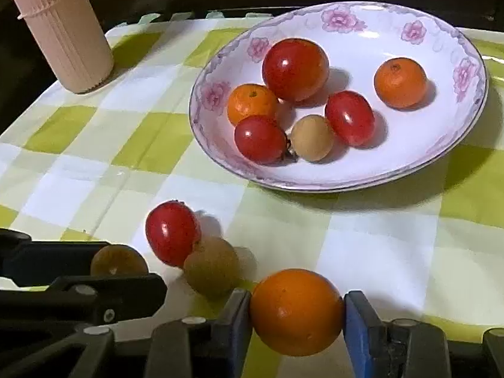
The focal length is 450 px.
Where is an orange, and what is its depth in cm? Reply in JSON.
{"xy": [297, 311], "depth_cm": 13.1}
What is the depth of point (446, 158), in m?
0.250
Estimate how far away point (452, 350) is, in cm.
9.1
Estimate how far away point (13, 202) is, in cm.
29.8
